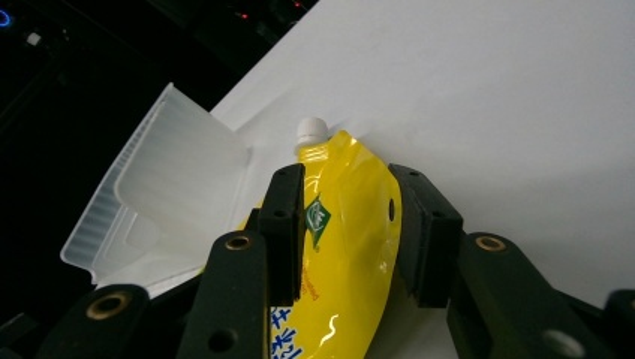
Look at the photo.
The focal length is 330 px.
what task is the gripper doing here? Grasping or handling a pouch
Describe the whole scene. A black two-fingered gripper is closed around or positioned on either side of a yellow pouch with a white cap and printed Japanese text. A translucent plastic bin is to the left on a white surface. The background at the upper left is dark with a few small blue and red lights.
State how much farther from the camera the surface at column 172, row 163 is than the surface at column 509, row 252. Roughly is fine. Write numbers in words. One hundred eighty millimetres.
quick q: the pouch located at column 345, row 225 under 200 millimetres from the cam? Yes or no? Yes.
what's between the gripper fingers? A yellow pouch with a white cap is between the two black fingers.
